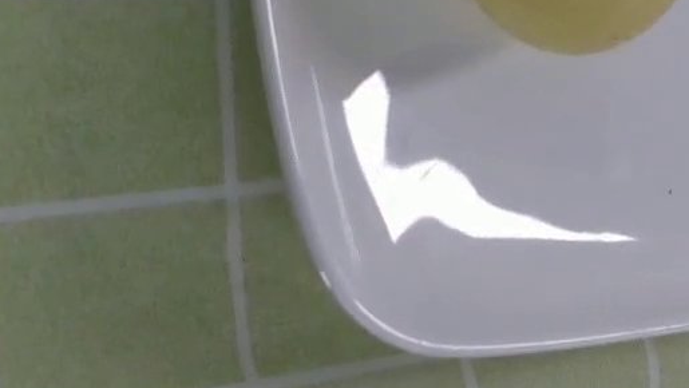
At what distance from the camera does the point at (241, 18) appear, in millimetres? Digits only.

229

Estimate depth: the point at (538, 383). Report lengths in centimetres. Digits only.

26.9

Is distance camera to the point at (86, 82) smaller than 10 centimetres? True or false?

False

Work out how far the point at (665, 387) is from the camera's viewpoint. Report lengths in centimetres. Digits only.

28.5

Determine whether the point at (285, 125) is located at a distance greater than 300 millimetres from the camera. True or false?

False

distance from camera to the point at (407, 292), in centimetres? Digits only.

24.1

